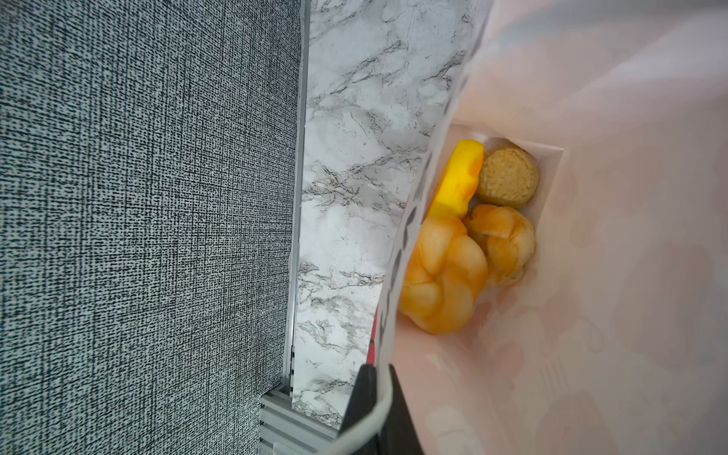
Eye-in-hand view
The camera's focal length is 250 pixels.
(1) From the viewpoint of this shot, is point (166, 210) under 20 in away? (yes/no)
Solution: yes
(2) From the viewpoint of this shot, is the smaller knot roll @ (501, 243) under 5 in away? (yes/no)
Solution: no
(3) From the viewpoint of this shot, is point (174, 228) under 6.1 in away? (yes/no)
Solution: no
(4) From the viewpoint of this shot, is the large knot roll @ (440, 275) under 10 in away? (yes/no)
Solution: yes
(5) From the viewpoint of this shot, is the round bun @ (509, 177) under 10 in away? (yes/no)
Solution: yes
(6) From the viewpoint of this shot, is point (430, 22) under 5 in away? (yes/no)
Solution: no
